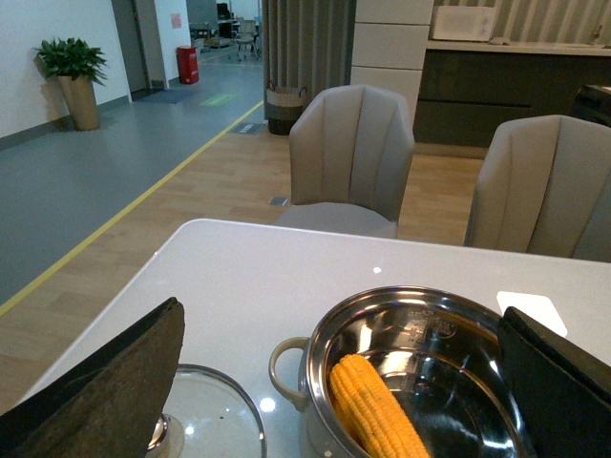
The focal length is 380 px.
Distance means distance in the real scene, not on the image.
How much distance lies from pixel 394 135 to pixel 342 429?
1016 mm

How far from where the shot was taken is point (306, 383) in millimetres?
345

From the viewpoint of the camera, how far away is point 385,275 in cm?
71.4

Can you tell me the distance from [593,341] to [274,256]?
548mm

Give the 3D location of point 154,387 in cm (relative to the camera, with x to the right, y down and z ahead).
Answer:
(-3.3, 3.4, 8.4)

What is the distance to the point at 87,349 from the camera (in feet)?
1.768

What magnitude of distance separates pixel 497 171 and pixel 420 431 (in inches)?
29.19

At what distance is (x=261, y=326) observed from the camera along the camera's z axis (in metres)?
0.591

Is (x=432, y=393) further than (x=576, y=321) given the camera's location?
No

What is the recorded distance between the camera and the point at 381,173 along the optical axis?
1.258 metres

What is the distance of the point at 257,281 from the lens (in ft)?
2.284

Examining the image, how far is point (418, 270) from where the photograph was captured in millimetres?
729

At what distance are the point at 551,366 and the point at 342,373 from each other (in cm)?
32.0

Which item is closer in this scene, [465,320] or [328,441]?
[328,441]

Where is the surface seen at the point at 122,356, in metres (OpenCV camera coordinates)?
(-0.036, 0.024, 0.074)

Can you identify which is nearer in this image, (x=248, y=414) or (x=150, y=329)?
(x=150, y=329)

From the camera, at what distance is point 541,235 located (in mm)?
1006

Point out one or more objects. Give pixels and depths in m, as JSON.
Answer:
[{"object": "pot", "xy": [311, 367], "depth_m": 0.358}, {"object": "lid", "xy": [220, 410], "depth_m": 0.455}, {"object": "corn", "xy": [377, 412], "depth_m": 0.343}]
